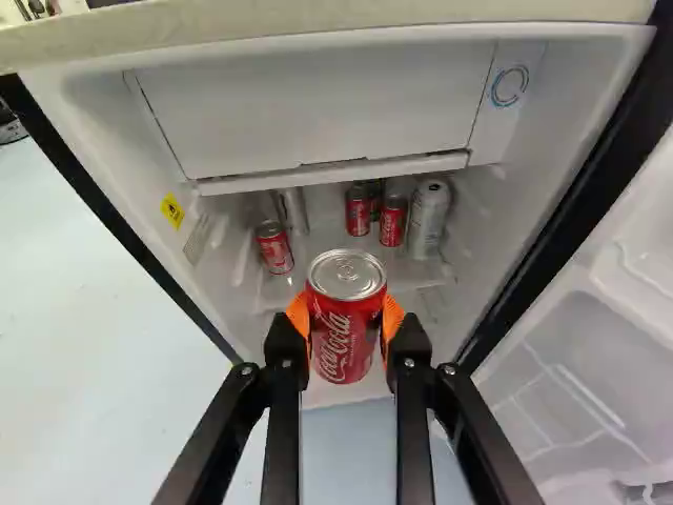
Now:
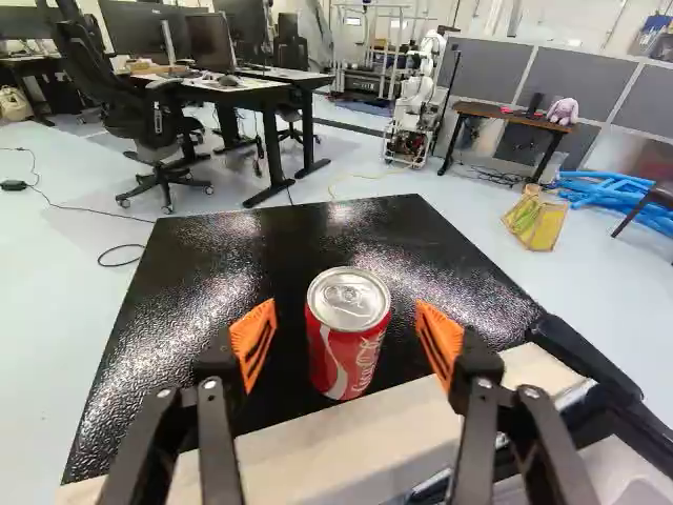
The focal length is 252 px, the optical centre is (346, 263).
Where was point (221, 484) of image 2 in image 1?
on the gripper
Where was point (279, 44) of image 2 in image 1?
out of view
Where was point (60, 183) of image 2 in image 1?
hidden
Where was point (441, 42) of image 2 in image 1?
out of view
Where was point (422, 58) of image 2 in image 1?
out of view
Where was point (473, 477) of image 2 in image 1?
on the gripper
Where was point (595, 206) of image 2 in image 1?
out of view
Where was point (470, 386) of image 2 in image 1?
on the gripper
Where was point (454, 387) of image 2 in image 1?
on the gripper
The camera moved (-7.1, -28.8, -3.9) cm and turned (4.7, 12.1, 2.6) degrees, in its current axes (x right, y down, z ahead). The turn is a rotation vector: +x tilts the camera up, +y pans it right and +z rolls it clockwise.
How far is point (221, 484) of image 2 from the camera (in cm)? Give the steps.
In image 1: it moves with the camera, so can't triangulate
Estimated depth ≈ 8.0 cm
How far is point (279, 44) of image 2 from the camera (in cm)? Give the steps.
In image 1: out of view, so can't triangulate
Estimated depth ≈ 220.1 cm
